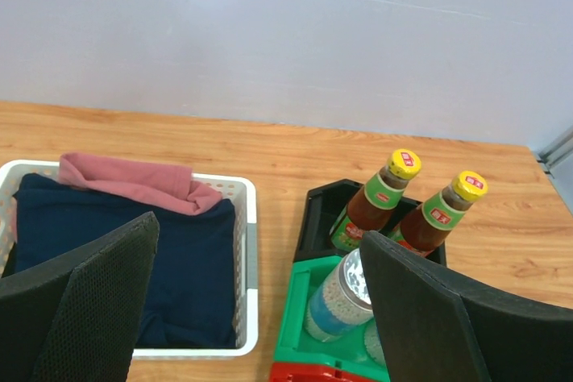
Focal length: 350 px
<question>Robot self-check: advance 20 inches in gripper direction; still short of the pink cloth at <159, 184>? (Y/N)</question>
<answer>N.</answer>
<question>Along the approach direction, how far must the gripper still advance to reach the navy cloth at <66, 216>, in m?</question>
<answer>0.143 metres.</answer>
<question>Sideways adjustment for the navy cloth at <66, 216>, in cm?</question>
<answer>Left: 22.2 centimetres.</answer>
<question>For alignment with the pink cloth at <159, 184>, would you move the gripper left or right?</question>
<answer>Left.</answer>
